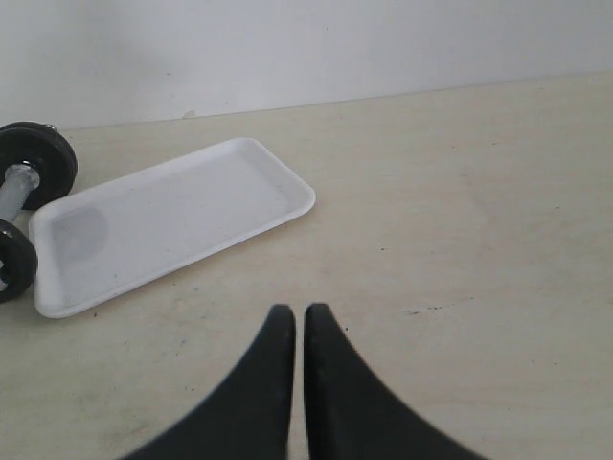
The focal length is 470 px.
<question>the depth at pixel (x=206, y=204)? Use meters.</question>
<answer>It's roughly 0.482 meters from the lens.</answer>
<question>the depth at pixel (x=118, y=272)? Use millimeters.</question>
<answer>About 413 millimeters from the camera.</answer>
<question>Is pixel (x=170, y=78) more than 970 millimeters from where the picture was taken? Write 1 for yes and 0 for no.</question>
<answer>0</answer>
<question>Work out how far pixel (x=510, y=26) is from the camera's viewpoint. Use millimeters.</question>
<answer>Depth: 580 millimeters.</answer>
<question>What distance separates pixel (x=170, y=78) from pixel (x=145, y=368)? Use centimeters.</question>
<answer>Around 41.9 centimeters, point to point.</answer>
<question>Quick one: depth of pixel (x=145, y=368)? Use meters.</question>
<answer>It's 0.326 meters away.</answer>
